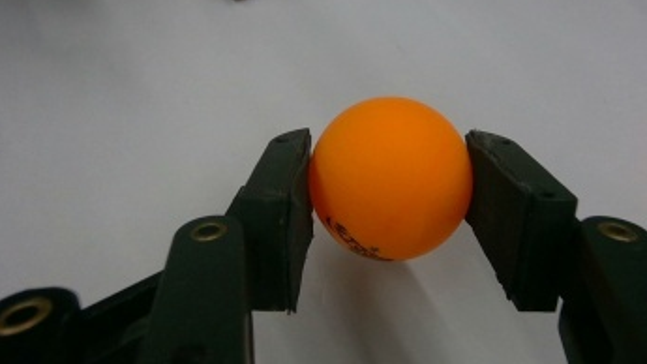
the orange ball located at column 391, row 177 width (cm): 3.2
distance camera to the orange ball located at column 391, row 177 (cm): 7.3
